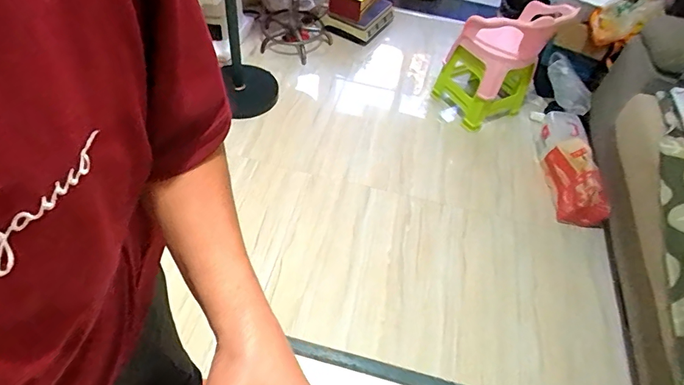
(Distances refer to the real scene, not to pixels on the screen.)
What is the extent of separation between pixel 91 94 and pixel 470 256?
4.894 ft

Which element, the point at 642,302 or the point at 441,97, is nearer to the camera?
the point at 642,302

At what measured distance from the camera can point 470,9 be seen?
2574mm

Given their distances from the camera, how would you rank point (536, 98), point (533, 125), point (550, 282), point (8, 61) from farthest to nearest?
point (536, 98), point (533, 125), point (550, 282), point (8, 61)

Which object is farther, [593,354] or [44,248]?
[593,354]

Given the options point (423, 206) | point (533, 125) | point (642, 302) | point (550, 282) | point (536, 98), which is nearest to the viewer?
point (642, 302)

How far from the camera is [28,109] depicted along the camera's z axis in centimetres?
15.7

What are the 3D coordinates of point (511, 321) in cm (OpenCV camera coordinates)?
(54.7, 41.9, 138.3)

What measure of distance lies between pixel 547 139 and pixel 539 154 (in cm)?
7.6

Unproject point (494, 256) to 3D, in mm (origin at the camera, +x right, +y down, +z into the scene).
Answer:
(538, 224, 1506)

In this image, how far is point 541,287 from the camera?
4.583 ft

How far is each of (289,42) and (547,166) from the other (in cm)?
140.0

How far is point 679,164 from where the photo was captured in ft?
4.173

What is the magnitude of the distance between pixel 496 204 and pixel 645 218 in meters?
0.480

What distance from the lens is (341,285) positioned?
54.60 inches

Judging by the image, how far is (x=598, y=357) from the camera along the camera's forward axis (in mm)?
1241

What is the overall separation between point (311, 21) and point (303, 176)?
45.64 inches

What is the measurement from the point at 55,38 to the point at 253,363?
20.2 cm

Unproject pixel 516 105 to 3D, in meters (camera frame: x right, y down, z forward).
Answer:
(0.805, -0.403, 1.971)

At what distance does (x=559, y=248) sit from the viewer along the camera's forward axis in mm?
1476

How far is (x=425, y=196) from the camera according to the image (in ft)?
5.330

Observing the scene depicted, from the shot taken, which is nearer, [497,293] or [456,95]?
[497,293]

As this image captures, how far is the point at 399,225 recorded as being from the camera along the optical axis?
1.531 meters
